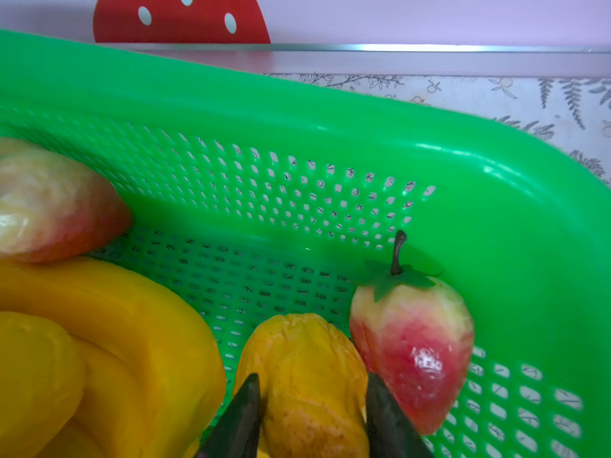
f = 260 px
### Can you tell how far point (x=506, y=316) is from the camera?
9.4 cm.

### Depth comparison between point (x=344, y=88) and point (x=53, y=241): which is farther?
Point (x=344, y=88).

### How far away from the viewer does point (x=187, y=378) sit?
10.4 cm.

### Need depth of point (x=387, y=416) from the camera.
6.8 cm.

